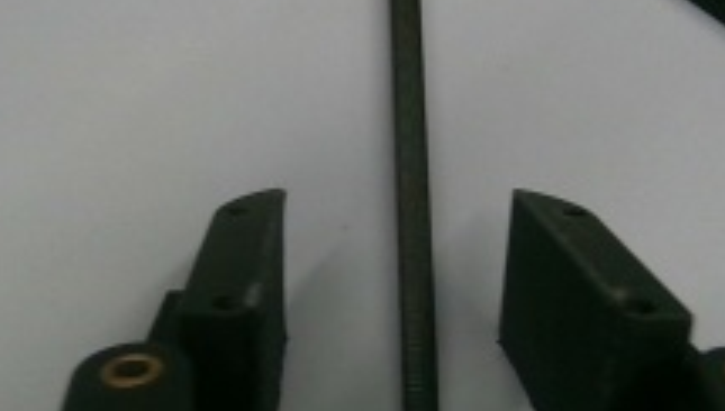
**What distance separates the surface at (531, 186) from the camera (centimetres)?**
The surface at (531, 186) sits about 12.4 centimetres away.

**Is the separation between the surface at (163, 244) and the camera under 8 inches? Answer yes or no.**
Yes

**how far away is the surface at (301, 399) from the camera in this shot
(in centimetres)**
It's about 10.9 centimetres away.

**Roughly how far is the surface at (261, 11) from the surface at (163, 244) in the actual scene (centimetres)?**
4.8 centimetres or so.

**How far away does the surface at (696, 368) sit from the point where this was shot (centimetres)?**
6.8 centimetres from the camera.

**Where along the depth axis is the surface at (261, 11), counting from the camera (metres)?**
0.136 metres or so.

